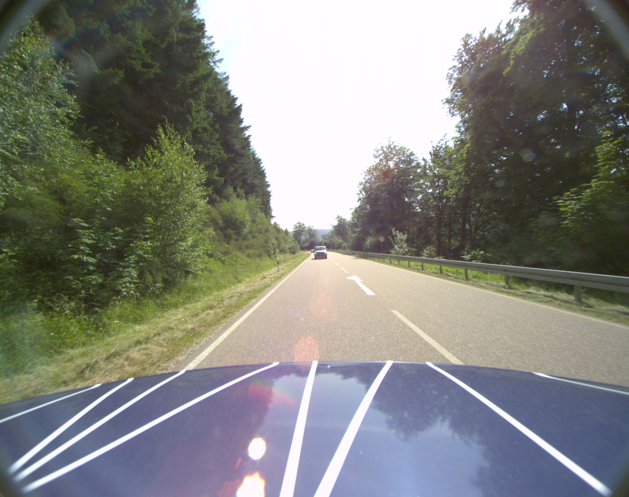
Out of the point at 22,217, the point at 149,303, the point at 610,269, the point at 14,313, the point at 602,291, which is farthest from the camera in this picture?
the point at 610,269

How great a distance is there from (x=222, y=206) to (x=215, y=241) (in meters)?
6.99

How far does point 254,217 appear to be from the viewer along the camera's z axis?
105 feet

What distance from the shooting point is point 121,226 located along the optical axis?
6968mm

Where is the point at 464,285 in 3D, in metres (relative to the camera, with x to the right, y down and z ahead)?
(5.80, 1.33, 8.64)

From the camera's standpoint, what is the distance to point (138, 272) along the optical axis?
254 inches

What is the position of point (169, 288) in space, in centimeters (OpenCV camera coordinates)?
(-531, 136, 802)

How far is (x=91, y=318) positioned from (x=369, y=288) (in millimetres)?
8250

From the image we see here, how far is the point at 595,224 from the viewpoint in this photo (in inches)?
264

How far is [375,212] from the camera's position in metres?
58.5

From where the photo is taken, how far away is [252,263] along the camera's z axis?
58.5 feet

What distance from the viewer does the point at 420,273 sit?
12.3 m

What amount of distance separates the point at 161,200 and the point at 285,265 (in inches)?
643

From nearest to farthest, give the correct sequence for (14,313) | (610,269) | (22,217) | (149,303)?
1. (14,313)
2. (22,217)
3. (149,303)
4. (610,269)

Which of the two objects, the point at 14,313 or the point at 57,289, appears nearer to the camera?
the point at 14,313

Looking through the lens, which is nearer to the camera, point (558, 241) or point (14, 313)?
point (14, 313)

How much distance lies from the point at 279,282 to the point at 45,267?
7967mm

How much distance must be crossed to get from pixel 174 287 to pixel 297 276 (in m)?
6.91

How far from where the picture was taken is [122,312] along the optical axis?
5425 millimetres

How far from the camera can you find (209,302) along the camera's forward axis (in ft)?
24.4

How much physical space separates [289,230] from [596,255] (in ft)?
221

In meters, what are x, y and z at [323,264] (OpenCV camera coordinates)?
(0.80, 1.34, 22.20)

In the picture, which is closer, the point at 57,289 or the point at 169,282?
the point at 57,289
